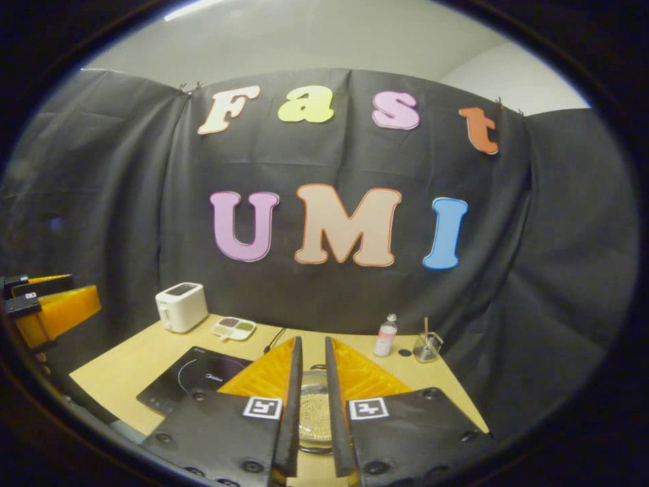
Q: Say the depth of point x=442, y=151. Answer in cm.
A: 70.8 cm
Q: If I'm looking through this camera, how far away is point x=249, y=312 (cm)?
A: 82.1 cm
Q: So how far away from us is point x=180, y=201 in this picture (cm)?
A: 75.2 cm
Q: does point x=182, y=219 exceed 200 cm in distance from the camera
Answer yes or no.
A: no
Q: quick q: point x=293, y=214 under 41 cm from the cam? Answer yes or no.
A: no
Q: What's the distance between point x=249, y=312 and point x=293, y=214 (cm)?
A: 49.3 cm
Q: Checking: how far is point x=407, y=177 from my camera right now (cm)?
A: 73.0 cm
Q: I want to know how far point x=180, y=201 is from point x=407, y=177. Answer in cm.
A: 91.6 cm
